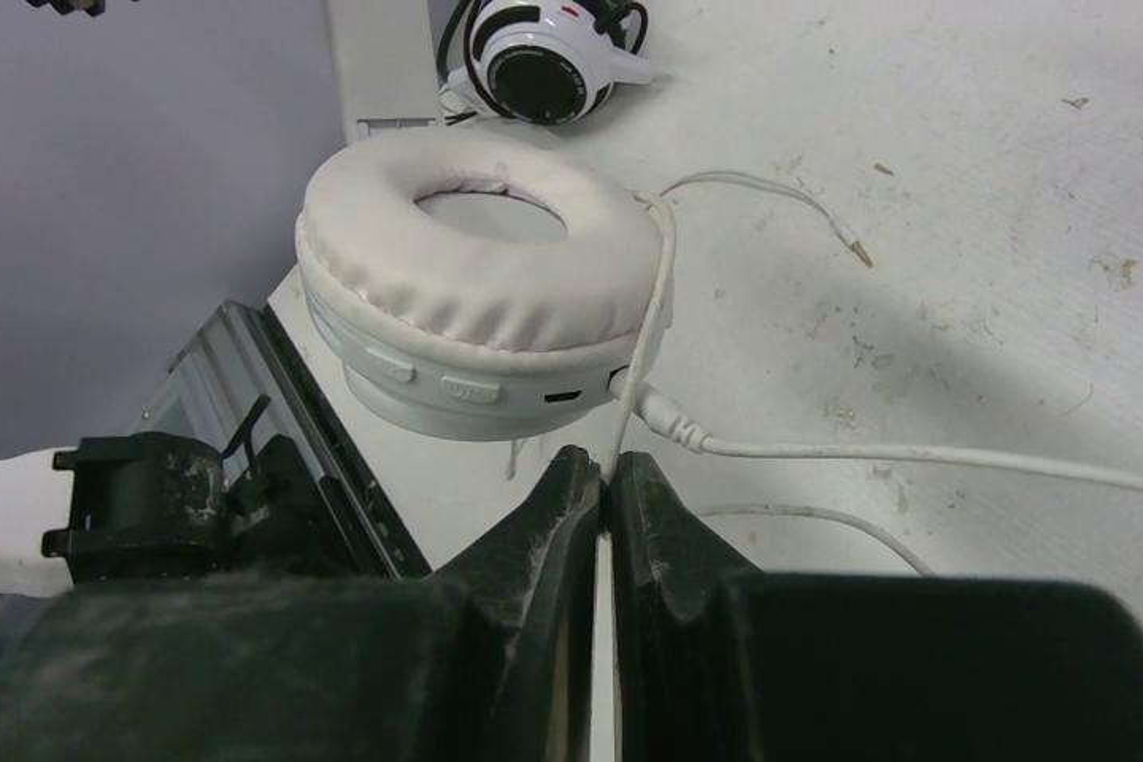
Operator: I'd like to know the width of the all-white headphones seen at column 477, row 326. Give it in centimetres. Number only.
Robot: 7.3
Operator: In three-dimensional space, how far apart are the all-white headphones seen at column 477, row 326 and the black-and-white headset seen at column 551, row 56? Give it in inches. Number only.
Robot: 14.1
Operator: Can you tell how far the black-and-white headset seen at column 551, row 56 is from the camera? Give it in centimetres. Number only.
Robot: 42.9
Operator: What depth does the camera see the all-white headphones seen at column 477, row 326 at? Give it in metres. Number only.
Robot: 0.126
